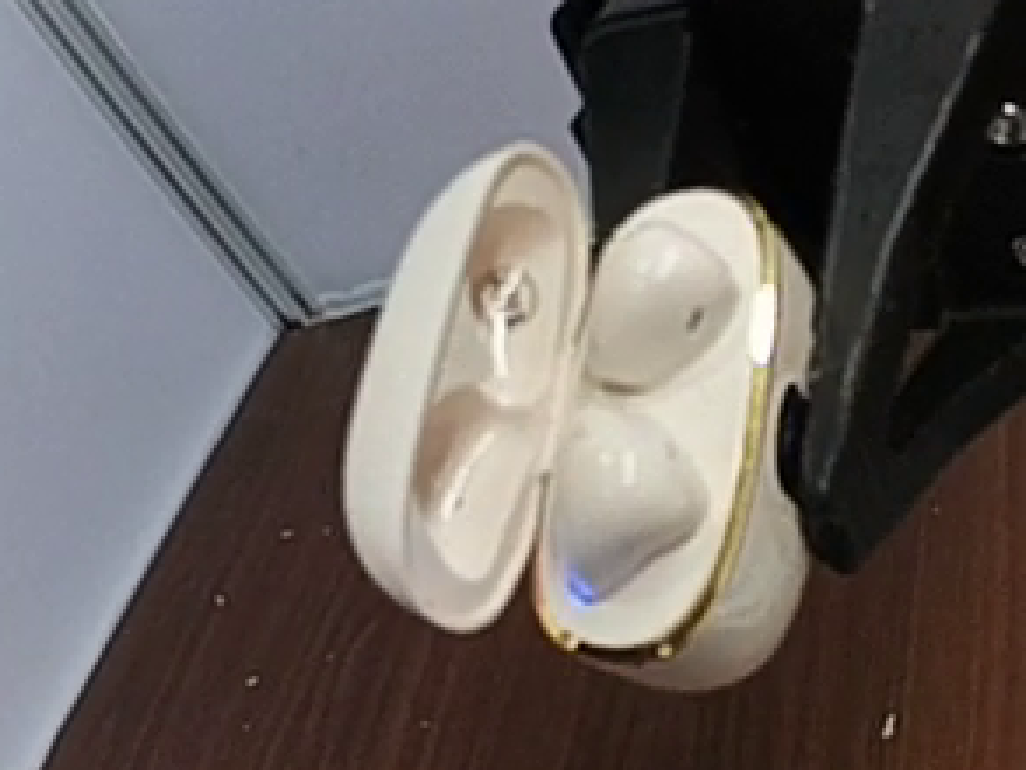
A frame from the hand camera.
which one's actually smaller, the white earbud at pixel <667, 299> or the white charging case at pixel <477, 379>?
The white earbud.
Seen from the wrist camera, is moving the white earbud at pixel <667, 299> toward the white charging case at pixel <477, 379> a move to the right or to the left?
Left.
